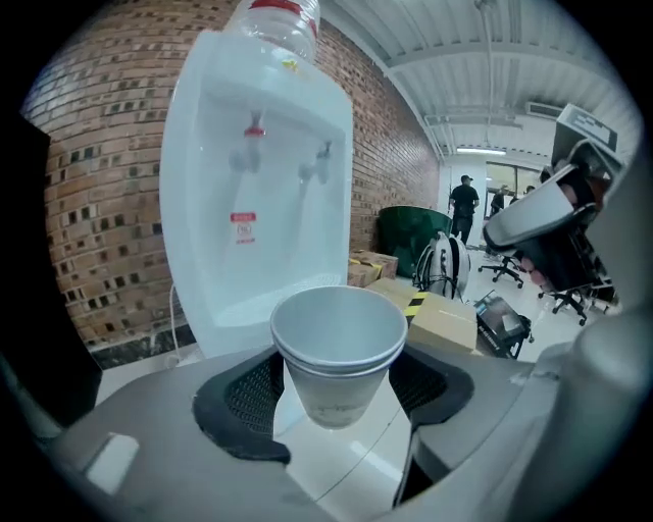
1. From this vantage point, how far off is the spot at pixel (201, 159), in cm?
10.2 cm.
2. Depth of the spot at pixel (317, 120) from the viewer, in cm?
17.7 cm.
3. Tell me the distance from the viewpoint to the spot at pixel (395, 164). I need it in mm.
1476 mm.
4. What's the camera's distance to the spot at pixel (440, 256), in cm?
79.0 cm.
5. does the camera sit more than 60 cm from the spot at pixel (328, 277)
No.
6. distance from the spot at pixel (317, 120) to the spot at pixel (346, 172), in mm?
99 mm.
